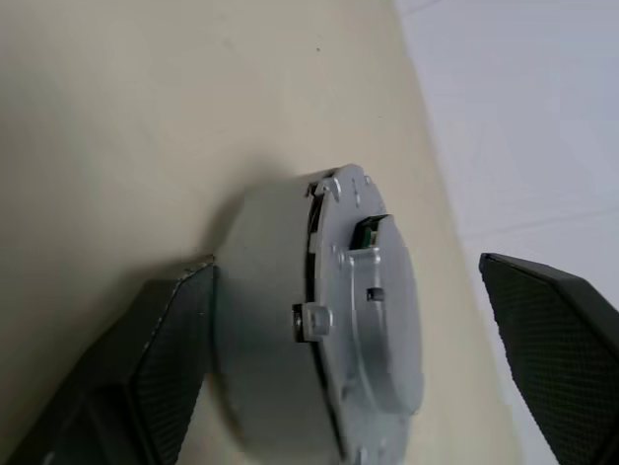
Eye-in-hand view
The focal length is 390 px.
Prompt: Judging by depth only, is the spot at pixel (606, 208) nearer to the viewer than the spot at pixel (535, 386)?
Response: no

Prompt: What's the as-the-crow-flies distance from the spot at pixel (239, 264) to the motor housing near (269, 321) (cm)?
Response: 1.7

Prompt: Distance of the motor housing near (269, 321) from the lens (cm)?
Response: 8.7

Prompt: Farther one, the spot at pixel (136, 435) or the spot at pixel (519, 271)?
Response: spot at pixel (519, 271)

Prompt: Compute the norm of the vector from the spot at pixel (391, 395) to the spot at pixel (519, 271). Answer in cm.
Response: 4.2

